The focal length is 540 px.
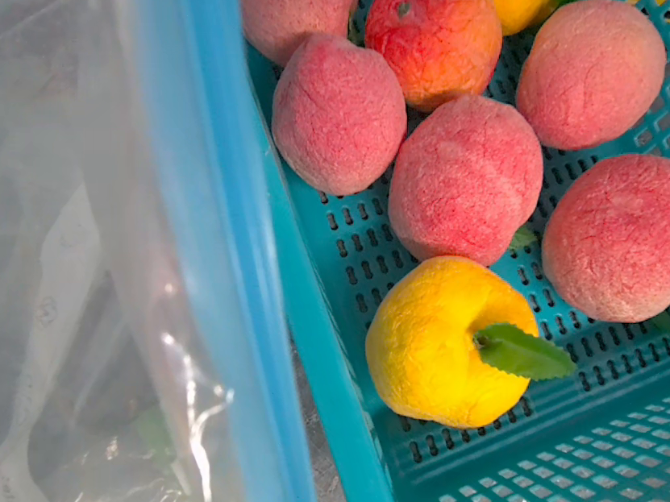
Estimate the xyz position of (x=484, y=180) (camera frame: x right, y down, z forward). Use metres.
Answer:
(0.066, -0.028, 0.244)

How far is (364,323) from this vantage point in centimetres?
28.0

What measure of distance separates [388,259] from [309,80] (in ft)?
0.314

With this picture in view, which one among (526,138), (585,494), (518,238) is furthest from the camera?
(518,238)

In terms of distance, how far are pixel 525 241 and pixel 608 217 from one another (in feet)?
0.173

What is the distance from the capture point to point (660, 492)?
193mm

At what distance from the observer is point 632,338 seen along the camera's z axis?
0.301m

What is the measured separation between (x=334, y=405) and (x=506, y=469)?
127 mm

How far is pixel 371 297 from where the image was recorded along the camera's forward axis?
0.285 meters

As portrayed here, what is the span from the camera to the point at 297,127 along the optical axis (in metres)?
0.258

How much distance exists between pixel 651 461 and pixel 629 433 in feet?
0.113

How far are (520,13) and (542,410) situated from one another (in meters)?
0.202

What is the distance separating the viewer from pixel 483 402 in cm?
22.0

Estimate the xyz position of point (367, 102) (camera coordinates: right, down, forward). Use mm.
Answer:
(14, -61, 252)

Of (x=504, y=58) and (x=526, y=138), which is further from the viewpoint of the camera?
(x=504, y=58)

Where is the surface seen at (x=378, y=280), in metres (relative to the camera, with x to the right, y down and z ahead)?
(0.023, 0.016, 0.290)

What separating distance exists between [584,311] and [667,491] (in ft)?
0.334

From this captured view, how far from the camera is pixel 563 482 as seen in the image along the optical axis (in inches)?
8.88

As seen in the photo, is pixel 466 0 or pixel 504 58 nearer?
pixel 466 0

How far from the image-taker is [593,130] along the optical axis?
0.288 m

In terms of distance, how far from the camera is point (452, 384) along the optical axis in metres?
0.218

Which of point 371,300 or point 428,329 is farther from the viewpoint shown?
point 371,300

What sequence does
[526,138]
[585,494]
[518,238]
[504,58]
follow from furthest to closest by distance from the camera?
[504,58] → [518,238] → [526,138] → [585,494]
